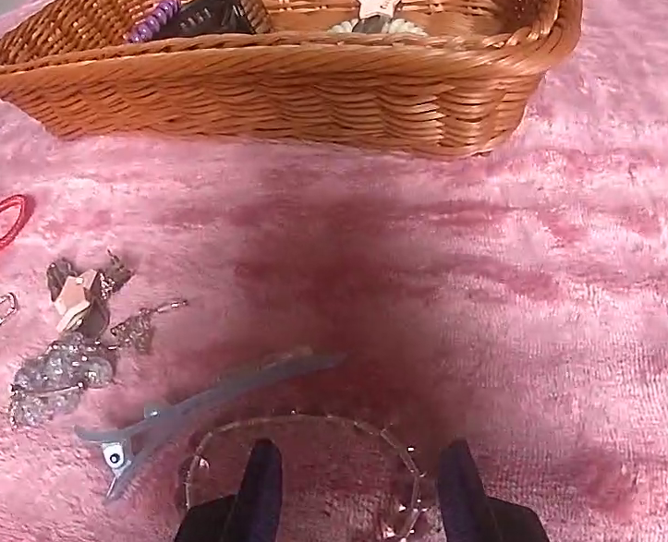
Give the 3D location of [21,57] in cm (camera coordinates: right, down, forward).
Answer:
(-17.5, -12.3, 27.0)

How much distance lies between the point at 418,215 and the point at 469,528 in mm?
123

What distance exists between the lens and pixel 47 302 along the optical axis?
0.639 feet

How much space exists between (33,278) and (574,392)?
0.648ft

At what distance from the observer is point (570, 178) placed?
196 millimetres

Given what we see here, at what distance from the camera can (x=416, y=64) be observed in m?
0.160

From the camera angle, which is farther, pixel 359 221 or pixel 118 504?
pixel 359 221

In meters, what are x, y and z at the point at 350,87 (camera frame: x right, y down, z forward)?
(0.005, -0.062, 0.185)

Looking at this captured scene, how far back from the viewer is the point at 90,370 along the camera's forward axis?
0.542 ft

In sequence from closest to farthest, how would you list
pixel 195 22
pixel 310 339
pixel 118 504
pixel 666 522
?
pixel 666 522 < pixel 118 504 < pixel 310 339 < pixel 195 22

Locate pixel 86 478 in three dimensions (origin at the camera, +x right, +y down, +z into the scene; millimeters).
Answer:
(-69, 56, 139)

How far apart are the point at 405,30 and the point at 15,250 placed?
0.202 metres

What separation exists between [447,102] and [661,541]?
0.147 meters

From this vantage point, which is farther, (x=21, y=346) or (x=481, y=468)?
(x=21, y=346)

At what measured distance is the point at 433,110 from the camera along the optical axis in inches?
7.47

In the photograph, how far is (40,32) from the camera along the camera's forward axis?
279mm

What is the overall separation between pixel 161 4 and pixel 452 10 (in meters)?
0.160

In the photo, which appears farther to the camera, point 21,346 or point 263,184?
point 263,184

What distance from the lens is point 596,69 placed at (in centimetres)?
25.1

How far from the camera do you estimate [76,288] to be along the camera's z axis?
0.181 m

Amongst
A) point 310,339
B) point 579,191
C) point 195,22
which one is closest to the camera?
point 310,339

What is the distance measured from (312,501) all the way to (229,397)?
0.037 meters

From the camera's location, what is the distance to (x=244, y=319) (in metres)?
0.171
